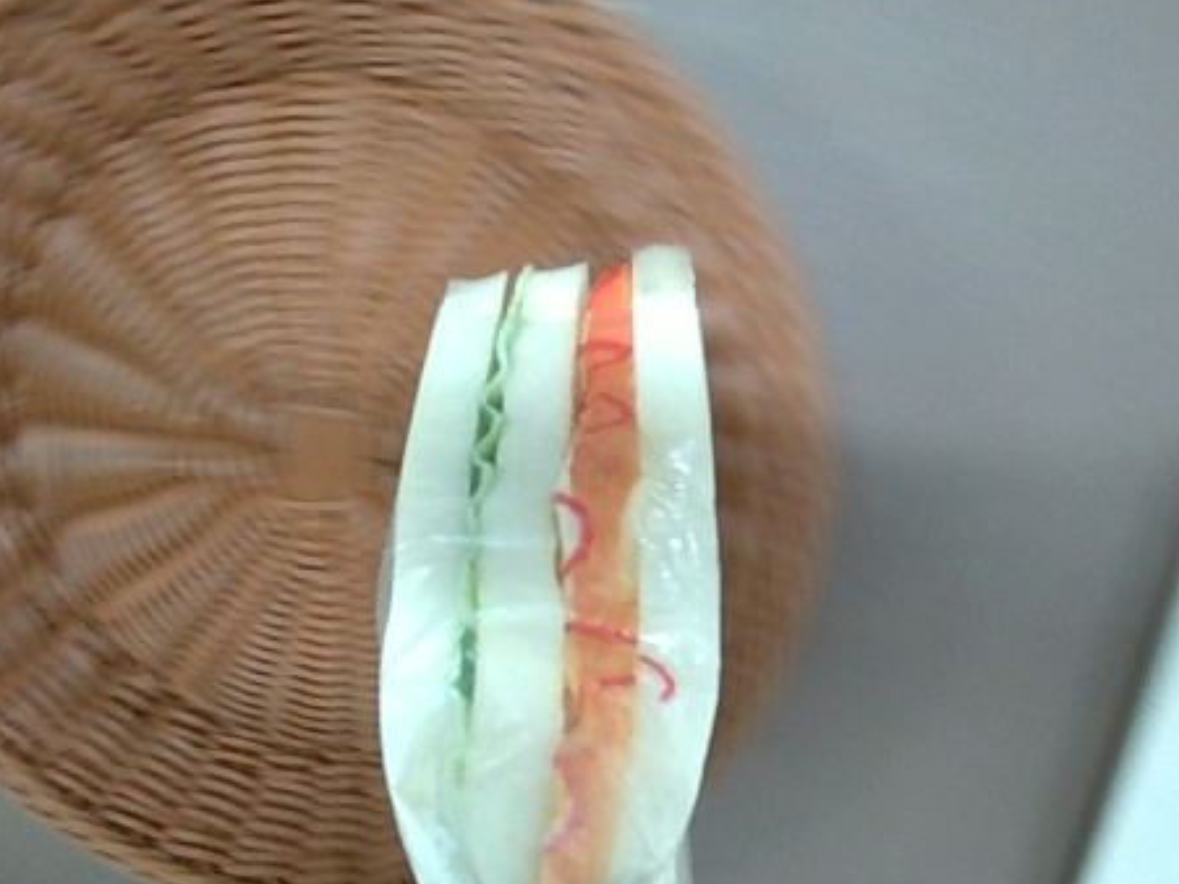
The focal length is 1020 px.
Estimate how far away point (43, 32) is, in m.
0.27
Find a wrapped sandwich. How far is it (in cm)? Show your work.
Location: (552, 613)
Edge pixels: (380, 716), (714, 716)
Apparent size = 714 - 380 = 334 px
Physical size ≈ 4.4 cm
Distance = focal length * physical size / apparent size = 1020 * 4.4 / 334 = 13.4 cm
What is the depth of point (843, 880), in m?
0.36
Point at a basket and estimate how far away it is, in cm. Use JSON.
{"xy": [113, 459], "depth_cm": 33.3}
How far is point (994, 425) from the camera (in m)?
0.32
